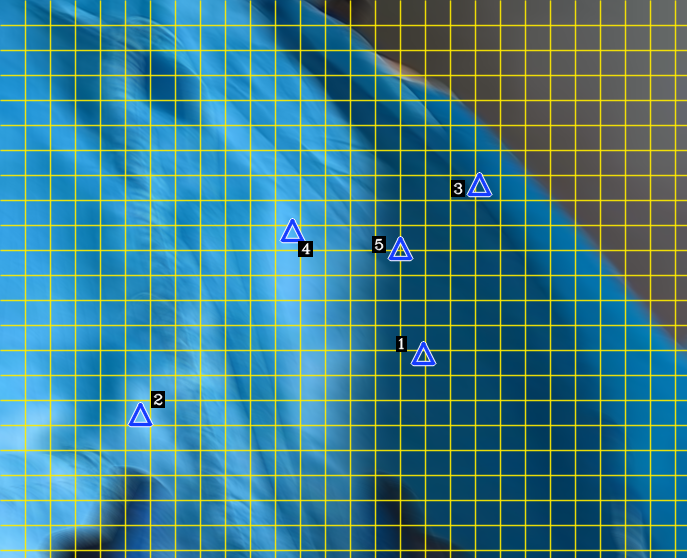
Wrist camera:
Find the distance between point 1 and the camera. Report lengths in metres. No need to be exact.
0.34 m

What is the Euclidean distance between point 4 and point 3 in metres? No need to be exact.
0.18 m

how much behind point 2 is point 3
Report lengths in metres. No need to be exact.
0.23 m

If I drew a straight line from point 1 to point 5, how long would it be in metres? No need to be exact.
0.09 m

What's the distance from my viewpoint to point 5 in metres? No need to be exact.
0.40 m

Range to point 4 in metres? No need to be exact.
0.34 m

